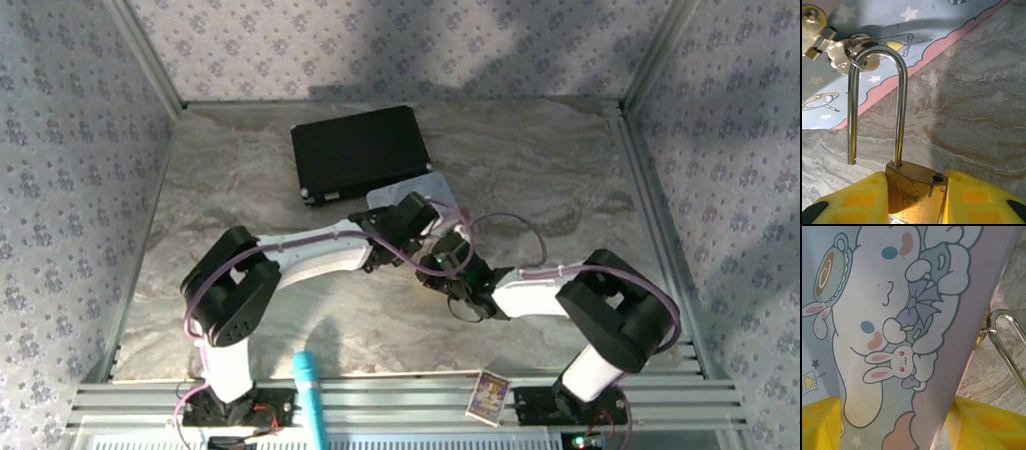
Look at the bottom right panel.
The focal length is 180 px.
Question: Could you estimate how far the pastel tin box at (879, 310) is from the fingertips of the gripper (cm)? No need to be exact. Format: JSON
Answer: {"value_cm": 5}

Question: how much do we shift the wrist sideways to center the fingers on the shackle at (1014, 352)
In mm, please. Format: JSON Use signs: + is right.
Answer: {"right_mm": 82}

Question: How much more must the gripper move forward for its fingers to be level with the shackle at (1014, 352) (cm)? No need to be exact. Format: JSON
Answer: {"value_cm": 4}

